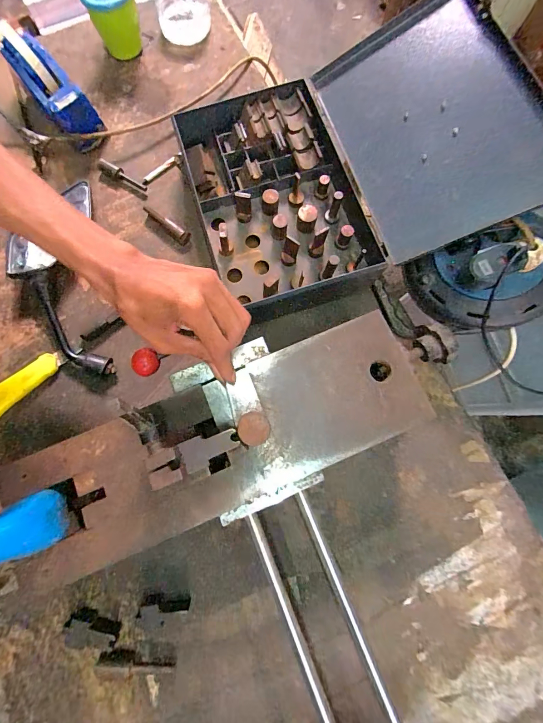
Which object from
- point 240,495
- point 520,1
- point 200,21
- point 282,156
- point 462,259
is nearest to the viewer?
point 240,495

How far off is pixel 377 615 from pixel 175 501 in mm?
271

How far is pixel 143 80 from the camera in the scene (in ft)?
1.672

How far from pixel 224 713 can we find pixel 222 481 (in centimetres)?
27.0

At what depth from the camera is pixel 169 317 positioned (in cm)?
25.9

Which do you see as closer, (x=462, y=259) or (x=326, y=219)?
(x=462, y=259)

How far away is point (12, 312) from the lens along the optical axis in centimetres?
44.6

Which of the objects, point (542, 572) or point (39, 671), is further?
point (542, 572)

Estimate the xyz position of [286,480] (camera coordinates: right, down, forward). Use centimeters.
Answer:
(0.9, 9.8, 33.0)

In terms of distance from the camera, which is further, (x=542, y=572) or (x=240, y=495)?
(x=542, y=572)

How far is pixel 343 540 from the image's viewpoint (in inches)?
17.23

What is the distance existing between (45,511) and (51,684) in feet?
0.780

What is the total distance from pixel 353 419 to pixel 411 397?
0.058m

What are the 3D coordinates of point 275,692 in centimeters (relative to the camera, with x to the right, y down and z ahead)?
(-0.2, 32.9, 41.5)

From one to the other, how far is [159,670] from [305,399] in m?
0.331

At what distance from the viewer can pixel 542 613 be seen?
0.443 metres

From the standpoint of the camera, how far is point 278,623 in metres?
0.425

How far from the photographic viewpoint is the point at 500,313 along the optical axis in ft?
1.340

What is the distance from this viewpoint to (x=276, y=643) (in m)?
0.422

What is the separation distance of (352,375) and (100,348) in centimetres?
31.6

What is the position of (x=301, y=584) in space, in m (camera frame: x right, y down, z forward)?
(0.027, 0.237, 0.433)

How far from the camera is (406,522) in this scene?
1.470 ft

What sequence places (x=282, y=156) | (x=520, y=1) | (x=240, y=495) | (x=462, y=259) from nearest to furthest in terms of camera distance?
(x=240, y=495) → (x=462, y=259) → (x=282, y=156) → (x=520, y=1)
